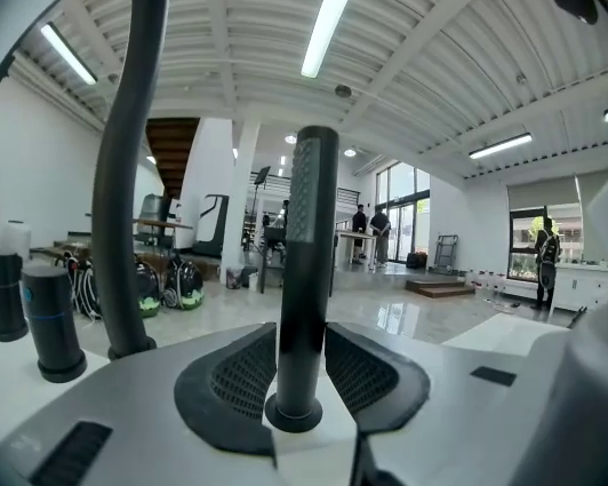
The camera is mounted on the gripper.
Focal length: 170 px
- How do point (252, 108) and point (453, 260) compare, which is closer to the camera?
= point (252, 108)
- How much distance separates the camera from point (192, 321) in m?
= 1.18
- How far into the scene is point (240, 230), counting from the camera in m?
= 2.43
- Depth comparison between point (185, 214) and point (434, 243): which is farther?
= point (434, 243)
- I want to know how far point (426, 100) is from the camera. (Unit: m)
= 1.75
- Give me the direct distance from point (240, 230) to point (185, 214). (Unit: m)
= 1.08
